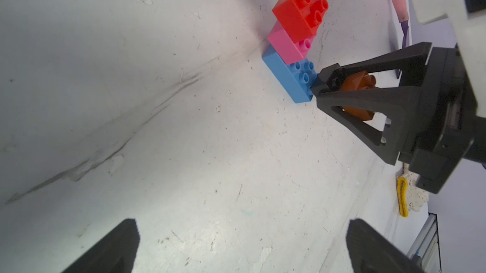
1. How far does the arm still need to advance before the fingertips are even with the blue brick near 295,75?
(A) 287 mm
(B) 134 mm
B
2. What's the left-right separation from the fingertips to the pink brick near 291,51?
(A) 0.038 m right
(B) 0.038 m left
A
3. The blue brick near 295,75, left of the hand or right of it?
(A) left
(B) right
B
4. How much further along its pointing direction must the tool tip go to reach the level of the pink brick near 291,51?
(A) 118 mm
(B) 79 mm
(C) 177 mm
A
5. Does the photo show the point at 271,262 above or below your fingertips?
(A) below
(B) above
A
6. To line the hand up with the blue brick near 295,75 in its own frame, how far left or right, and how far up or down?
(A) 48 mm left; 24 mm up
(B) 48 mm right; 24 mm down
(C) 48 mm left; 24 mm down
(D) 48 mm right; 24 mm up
D
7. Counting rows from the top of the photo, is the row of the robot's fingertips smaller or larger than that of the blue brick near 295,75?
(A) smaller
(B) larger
B
